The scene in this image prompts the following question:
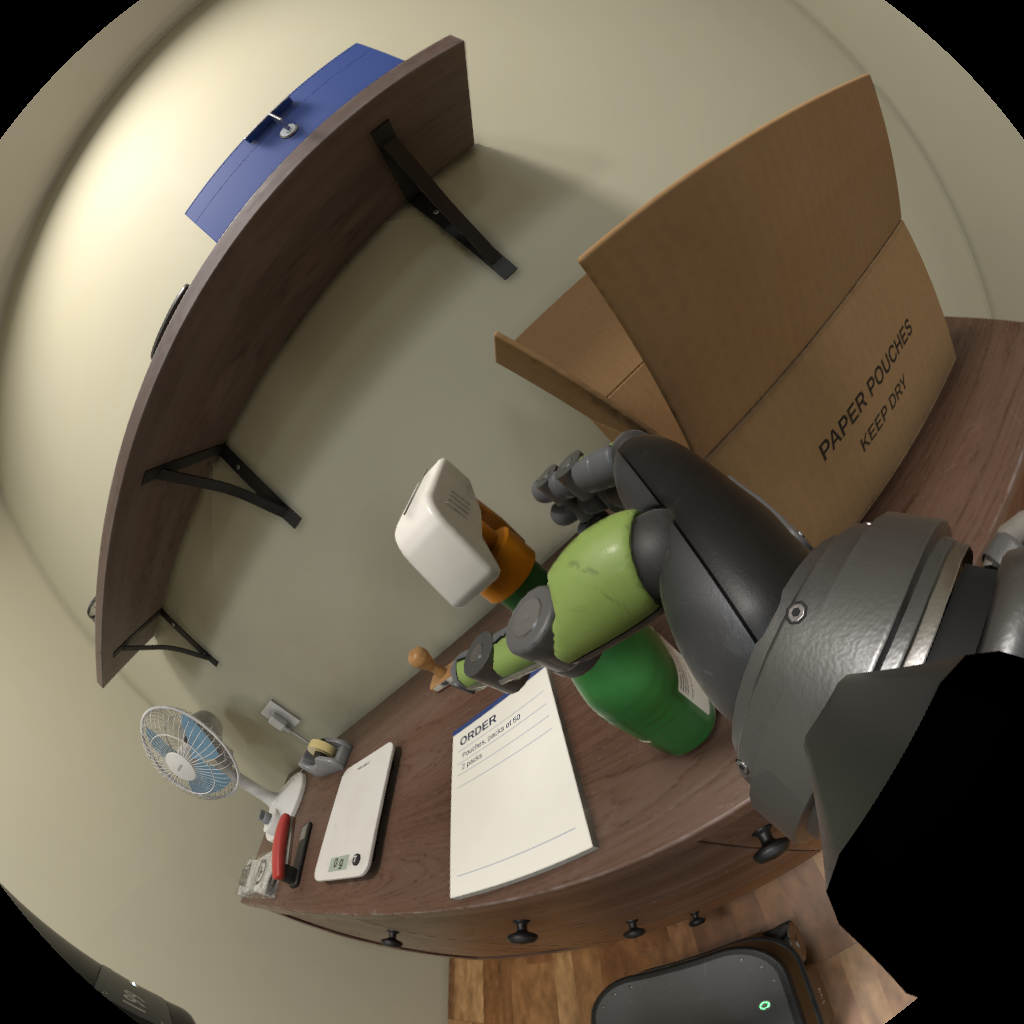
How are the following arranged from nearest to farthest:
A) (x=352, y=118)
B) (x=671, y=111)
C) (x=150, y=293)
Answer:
(x=352, y=118) → (x=671, y=111) → (x=150, y=293)

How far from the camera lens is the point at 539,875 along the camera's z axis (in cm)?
18.5

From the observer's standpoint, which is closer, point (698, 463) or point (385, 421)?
point (698, 463)

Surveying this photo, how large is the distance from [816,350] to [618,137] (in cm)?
50.7

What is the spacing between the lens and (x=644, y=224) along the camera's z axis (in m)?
0.090

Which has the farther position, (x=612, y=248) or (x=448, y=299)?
(x=448, y=299)

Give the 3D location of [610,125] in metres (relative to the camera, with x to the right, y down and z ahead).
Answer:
(0.147, -0.578, 0.346)

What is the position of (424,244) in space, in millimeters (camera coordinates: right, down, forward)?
(-117, -357, 414)

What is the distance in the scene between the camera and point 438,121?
263 millimetres

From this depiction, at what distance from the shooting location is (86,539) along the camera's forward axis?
52.7cm

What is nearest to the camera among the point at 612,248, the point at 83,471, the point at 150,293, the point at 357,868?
the point at 612,248

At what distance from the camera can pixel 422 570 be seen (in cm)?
14.4

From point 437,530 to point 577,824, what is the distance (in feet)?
0.747

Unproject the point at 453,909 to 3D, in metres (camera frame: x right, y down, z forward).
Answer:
(-0.049, 0.335, 0.193)

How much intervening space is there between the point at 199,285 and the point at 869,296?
530 mm

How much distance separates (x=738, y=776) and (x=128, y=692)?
1.488m

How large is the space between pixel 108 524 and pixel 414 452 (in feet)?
1.491

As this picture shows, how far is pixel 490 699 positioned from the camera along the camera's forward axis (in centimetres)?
41.1

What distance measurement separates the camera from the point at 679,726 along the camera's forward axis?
0.583 ft

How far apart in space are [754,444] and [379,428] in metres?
0.457

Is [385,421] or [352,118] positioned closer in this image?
[352,118]

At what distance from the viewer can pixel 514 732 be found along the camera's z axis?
0.324 meters

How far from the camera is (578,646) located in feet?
0.316
